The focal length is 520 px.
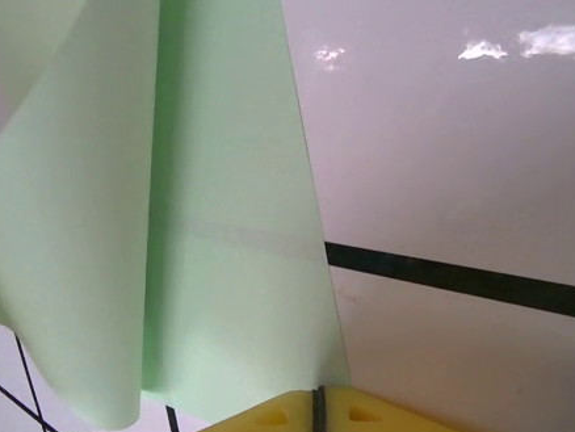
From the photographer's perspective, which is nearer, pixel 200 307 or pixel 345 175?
pixel 345 175

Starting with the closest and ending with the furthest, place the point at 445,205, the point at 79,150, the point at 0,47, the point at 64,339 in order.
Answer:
1. the point at 445,205
2. the point at 79,150
3. the point at 64,339
4. the point at 0,47

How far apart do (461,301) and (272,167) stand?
37 millimetres

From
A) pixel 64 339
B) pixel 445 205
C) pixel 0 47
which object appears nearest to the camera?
pixel 445 205

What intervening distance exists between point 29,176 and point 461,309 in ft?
0.24

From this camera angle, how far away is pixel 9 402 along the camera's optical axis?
0.24m

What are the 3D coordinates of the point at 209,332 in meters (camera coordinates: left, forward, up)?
(0.017, 0.112, -0.025)

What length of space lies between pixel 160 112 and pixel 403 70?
2.08 inches

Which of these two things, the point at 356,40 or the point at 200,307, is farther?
the point at 200,307

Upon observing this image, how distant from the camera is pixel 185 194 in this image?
104 mm

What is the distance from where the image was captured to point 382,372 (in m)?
0.08

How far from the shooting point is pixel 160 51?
9.5 centimetres

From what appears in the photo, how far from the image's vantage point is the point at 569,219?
0.06 metres

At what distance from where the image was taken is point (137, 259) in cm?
10.6

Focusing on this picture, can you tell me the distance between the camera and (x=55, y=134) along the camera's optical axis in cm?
8.7

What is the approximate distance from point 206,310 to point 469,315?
0.194 feet

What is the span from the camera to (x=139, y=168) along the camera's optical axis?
0.10 meters

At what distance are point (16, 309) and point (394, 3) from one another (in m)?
0.09

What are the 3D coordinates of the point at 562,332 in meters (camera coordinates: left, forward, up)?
(-0.033, 0.061, -0.014)

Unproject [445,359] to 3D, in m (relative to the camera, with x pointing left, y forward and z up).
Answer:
(-0.023, 0.073, -0.021)

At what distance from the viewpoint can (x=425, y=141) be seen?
66mm

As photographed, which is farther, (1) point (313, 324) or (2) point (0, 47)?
(2) point (0, 47)
